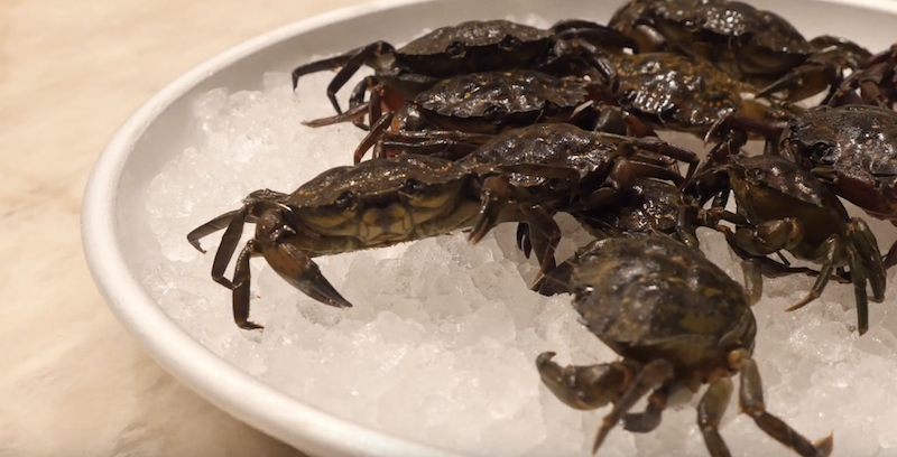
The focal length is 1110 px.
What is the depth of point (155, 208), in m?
0.466
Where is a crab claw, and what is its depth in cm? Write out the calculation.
Location: (304, 274)
Edges: (267, 250), (350, 307)
Span in the image = √((350 - 267)² + (307 - 250)²) = 101 px
Real span ≈ 3.5 cm
Depth = focal length · real span / span in the image = 1110 · 3.5 / 101 = 38.5 cm
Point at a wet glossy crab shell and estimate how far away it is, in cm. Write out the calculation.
Location: (663, 304)
Edges: (575, 268), (752, 339)
Span in the image = √((752 - 575)² + (339 - 268)²) = 191 px
Real span ≈ 5.9 cm
Depth = focal length · real span / span in the image = 1110 · 5.9 / 191 = 34.3 cm
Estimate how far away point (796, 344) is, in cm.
38.8
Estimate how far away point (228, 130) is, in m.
0.521
